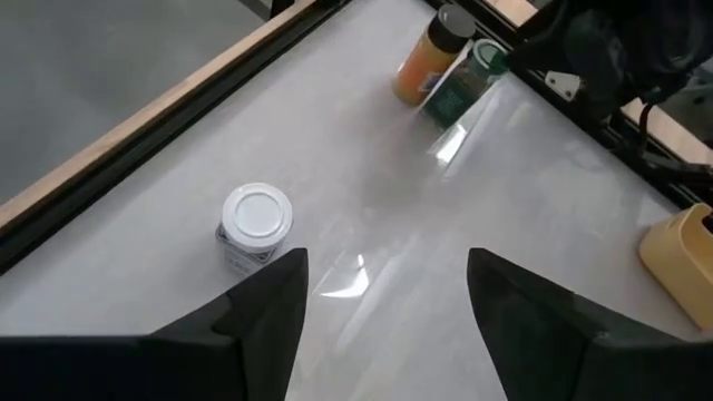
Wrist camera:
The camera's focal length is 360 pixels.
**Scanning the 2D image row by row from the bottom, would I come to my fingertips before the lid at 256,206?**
yes

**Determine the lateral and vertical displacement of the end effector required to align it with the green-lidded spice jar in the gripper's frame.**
right 11.6 centimeters, up 6.0 centimeters

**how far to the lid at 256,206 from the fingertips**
about 14.8 centimeters

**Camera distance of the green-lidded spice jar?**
about 37.1 centimeters

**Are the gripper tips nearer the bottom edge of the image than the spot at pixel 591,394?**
no

